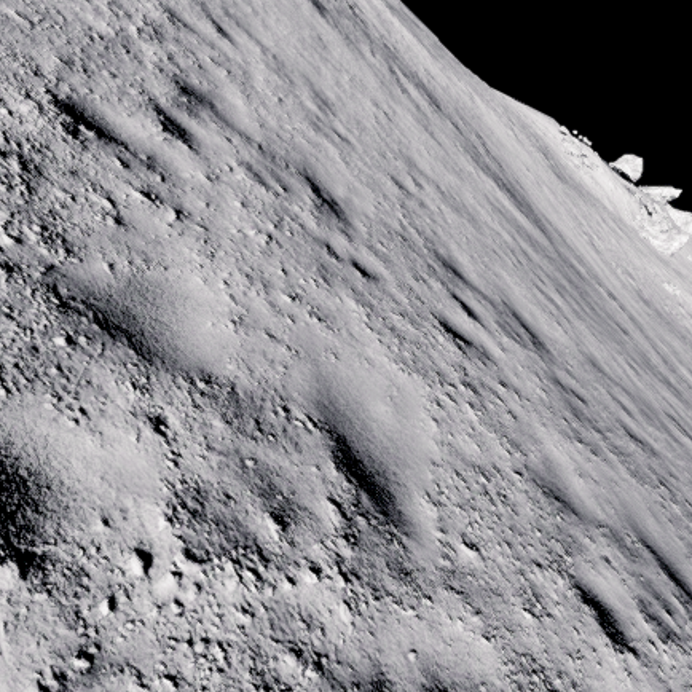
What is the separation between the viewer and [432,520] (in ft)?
11.3

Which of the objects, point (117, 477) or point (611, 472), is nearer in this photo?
point (117, 477)

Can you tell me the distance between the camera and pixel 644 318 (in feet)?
75.4

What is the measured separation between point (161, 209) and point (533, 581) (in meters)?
3.94

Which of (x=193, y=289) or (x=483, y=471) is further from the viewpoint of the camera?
(x=483, y=471)

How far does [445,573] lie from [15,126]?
4.10 m

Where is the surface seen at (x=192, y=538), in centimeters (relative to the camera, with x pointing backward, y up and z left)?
(-242, -87, 68)

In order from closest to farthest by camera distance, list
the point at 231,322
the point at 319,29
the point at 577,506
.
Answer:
the point at 231,322 < the point at 577,506 < the point at 319,29

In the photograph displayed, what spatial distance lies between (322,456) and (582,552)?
2.73 metres

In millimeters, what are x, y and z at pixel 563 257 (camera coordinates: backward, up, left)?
(-16765, 3060, -7555)

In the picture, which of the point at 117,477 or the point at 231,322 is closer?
the point at 117,477

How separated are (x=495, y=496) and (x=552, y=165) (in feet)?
128

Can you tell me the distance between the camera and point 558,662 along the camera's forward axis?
10.5 feet

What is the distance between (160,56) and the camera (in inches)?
244

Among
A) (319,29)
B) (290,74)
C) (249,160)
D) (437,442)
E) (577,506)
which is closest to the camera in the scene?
(437,442)

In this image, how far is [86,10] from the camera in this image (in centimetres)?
580

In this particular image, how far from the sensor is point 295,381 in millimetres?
3605

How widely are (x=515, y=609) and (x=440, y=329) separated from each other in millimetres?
3222

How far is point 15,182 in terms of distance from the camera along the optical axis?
3349 millimetres

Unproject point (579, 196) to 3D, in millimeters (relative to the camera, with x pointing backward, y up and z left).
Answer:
(-36031, 11133, -17507)

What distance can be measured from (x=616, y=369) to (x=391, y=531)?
940 cm

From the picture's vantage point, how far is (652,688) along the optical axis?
3.59 m

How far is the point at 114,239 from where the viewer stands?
11.5 ft
